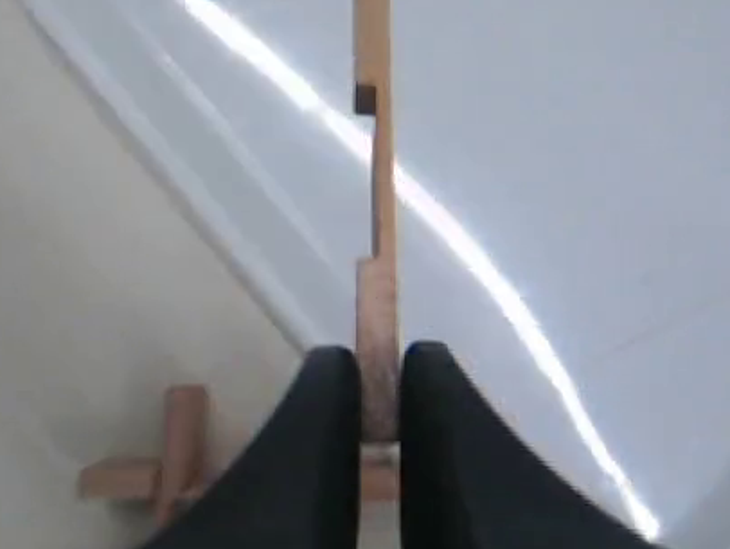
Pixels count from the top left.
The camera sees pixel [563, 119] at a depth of 9.7 inches.
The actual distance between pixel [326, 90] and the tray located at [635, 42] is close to 3.5 inches.
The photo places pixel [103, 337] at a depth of 9.2 inches.
